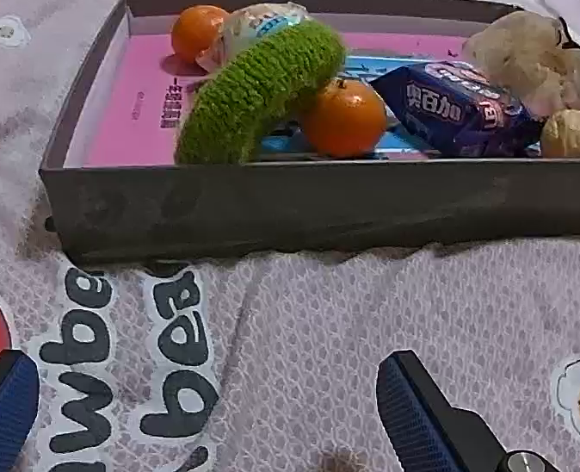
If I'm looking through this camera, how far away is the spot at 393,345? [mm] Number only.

163

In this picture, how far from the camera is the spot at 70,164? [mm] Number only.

191

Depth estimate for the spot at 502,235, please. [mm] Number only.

202

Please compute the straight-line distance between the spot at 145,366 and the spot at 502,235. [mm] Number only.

143

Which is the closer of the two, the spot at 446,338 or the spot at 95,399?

spot at 95,399

